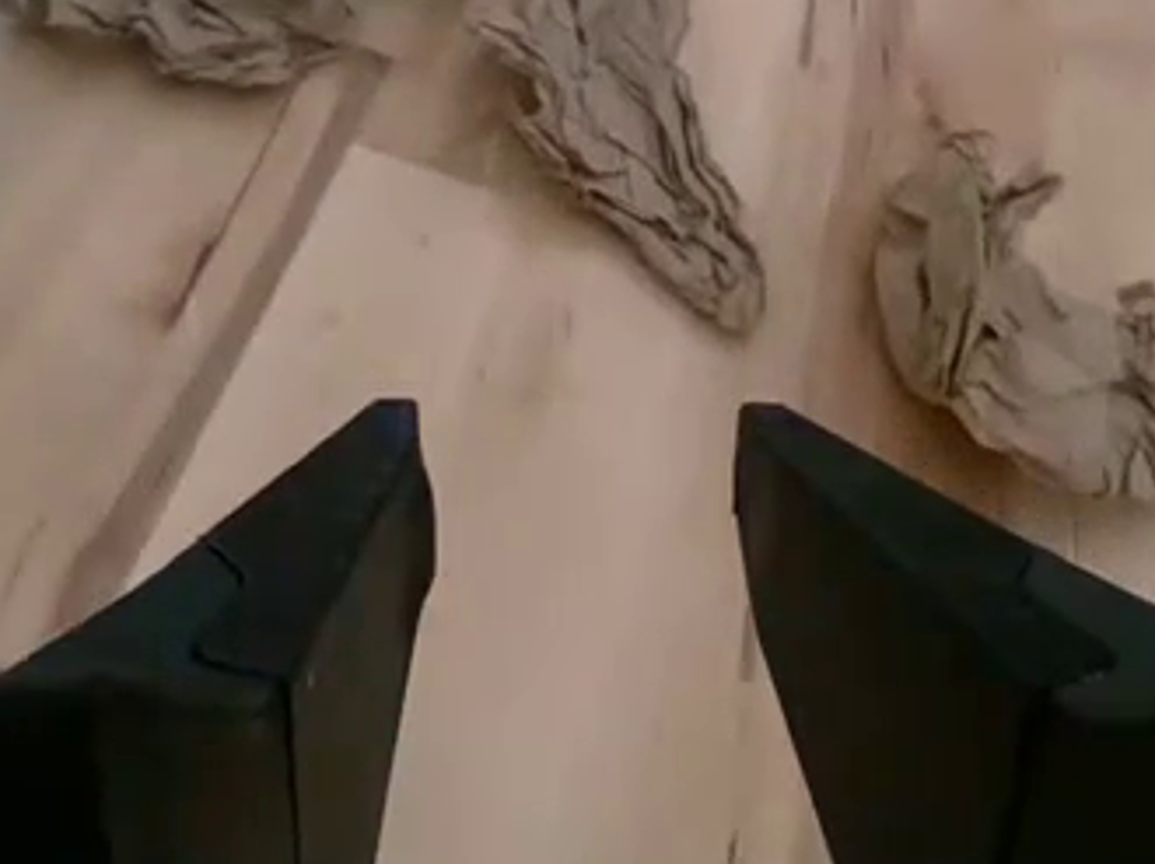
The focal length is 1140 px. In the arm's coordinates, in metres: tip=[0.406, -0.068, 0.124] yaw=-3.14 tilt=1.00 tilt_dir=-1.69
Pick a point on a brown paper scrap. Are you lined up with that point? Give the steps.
Brown paper scrap: at (1086, 390)
Spot straight below the gripper: (419, 771)
Error right in the picture: about 0.133 m
Error up in the picture: about 0.073 m
Picture right, in the arm's axes = (cos(yaw), sin(yaw)) = (cos(-3.14), sin(-3.14)) = (-1.000, -0.002)
Picture up, in the arm's axes = (-sin(yaw), cos(yaw)) = (0.002, -1.000)
Move = error right * picture right + error up * picture up = 0.133 * (-1.000, -0.002) + 0.073 * (0.002, -1.000) = (-0.133, -0.073) m
Goal = tip + move = (0.406, -0.068) + (-0.133, -0.073) = (0.273, -0.141) m
Distance to move = sqrt((-0.133)^2 + (-0.073)^2) = 0.152 m
Lined up (within 0.02 m)? 0.152 >= 0.02, so no
